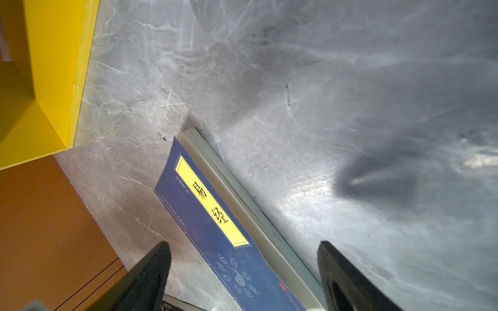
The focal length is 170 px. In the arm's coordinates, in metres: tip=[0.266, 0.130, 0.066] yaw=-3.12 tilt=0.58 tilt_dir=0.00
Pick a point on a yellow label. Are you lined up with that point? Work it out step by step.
Yellow label: at (220, 217)
Spot straight below the gripper: (279, 193)
Offset right in the picture ≈ -0.048 m
Offset up in the picture ≈ -0.037 m
Picture right, in the arm's axes = (cos(yaw), sin(yaw)) = (cos(-3.12), sin(-3.12)) = (-1.000, -0.022)
Picture up, in the arm's axes = (-sin(yaw), cos(yaw)) = (0.022, -1.000)
Move = offset right × picture right + offset up × picture up = -0.048 × (-1.000, -0.022) + (-0.037) × (0.022, -1.000) = (0.047, 0.038) m
New position = tip + move = (0.266, 0.130) + (0.047, 0.038) = (0.313, 0.168) m
Length of the move = √(0.047² + 0.038²) = 0.060 m
Lined up (within 0.02 m)? 0.060 ≥ 0.02, so no
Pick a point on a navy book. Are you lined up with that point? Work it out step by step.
Navy book: at (203, 215)
Spot straight below the gripper: (279, 193)
Offset right in the picture ≈ -0.074 m
Offset up in the picture ≈ -0.050 m
Picture right, in the arm's axes = (cos(yaw), sin(yaw)) = (cos(-3.12), sin(-3.12)) = (-1.000, -0.022)
Picture up, in the arm's axes = (-sin(yaw), cos(yaw)) = (0.022, -1.000)
Move = offset right × picture right + offset up × picture up = -0.074 × (-1.000, -0.022) + (-0.050) × (0.022, -1.000) = (0.073, 0.052) m
New position = tip + move = (0.266, 0.130) + (0.073, 0.052) = (0.339, 0.182) m
Length of the move = √(0.073² + 0.052²) = 0.090 m
Lined up (within 0.02 m)? 0.090 ≥ 0.02, so no
